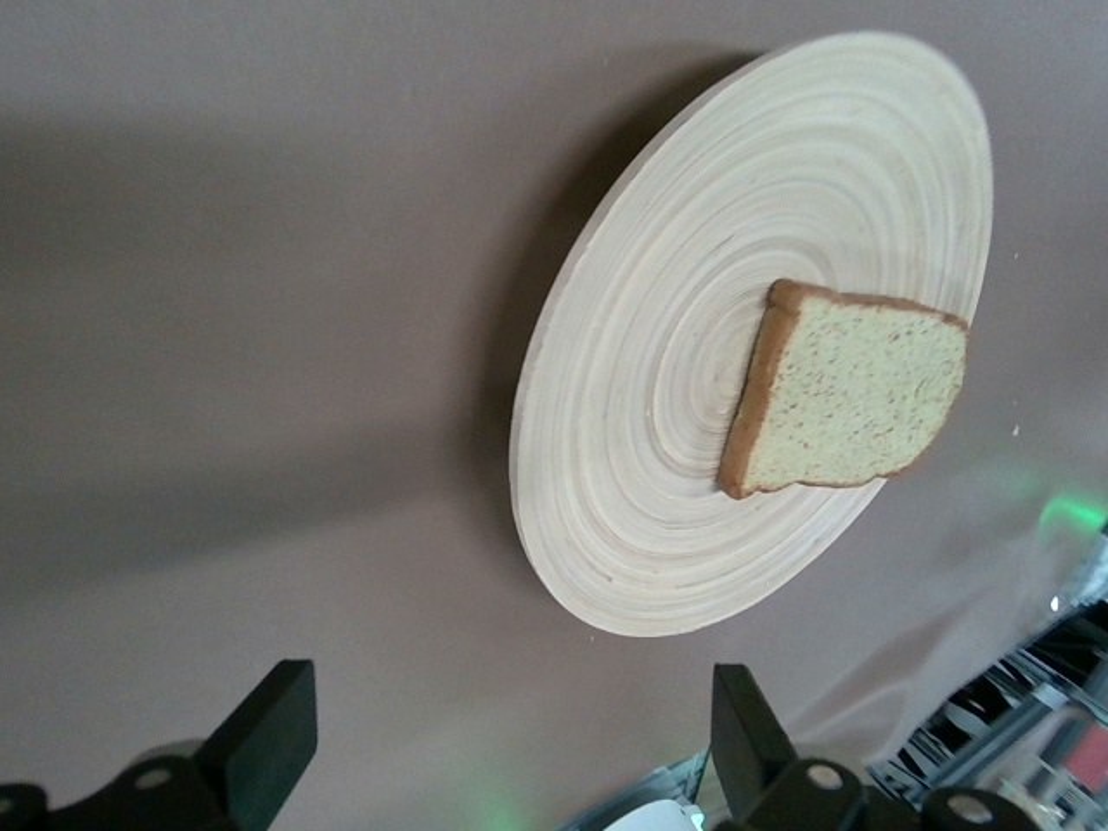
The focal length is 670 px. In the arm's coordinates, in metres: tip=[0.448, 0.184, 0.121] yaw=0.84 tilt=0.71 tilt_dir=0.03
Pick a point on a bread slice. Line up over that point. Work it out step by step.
Bread slice: pixel (852, 388)
Spot straight below the gripper: (363, 438)
Gap right in the image ≈ 0.242 m
Gap up in the image ≈ -0.037 m (as if seen from straight overhead; perspective puts the point's pixel above the landing spot)
Image right, in the arm's axes = (cos(yaw), sin(yaw)) = (cos(0.84), sin(0.84)) = (0.667, 0.745)
Image up, in the arm's axes = (-sin(yaw), cos(yaw)) = (-0.745, 0.667)
Move = gap right · image right + gap up · image up = 0.242 · (0.667, 0.745) + (-0.037) · (-0.745, 0.667) = (0.189, 0.156) m
Goal = tip + move = (0.448, 0.184) + (0.189, 0.156) = (0.637, 0.340) m
Length of the move = √(0.189² + 0.156²) = 0.245 m
Already lined up (within 0.02 m)? 0.245 ≥ 0.02, so no
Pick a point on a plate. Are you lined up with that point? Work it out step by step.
Plate: pixel (833, 165)
Spot straight below the gripper: (363, 438)
Gap right in the image ≈ 0.217 m
Gap up in the image ≈ 0.075 m
Image right, in the arm's axes = (cos(yaw), sin(yaw)) = (cos(0.84), sin(0.84)) = (0.667, 0.745)
Image up, in the arm's axes = (-sin(yaw), cos(yaw)) = (-0.745, 0.667)
Move = gap right · image right + gap up · image up = 0.217 · (0.667, 0.745) + 0.075 · (-0.745, 0.667) = (0.089, 0.212) m
Goal = tip + move = (0.448, 0.184) + (0.089, 0.212) = (0.537, 0.396) m
Length of the move = √(0.089² + 0.212²) = 0.230 m
Lined up (within 0.02 m)? 0.230 ≥ 0.02, so no
